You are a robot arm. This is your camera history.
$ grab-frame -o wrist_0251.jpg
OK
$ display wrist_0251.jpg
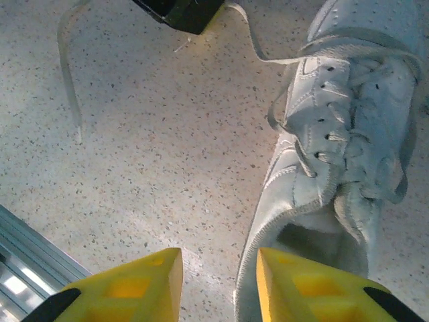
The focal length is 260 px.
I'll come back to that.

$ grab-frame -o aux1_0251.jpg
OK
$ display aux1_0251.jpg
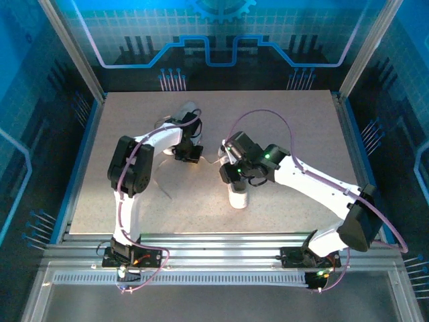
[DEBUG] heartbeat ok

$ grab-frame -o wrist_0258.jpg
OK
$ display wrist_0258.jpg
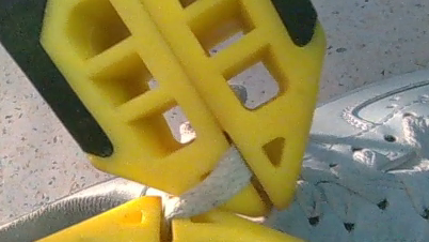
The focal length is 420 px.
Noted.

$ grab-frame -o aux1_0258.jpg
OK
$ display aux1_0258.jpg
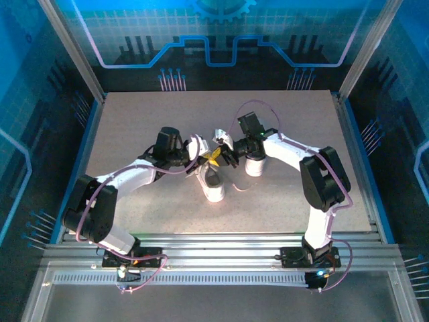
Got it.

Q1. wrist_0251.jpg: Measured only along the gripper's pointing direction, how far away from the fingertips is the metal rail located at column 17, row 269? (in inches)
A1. 6.0 inches.

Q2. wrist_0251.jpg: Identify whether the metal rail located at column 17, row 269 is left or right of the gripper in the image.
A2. Left.

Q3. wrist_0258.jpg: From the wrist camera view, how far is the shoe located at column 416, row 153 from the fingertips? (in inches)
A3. 3.9 inches.

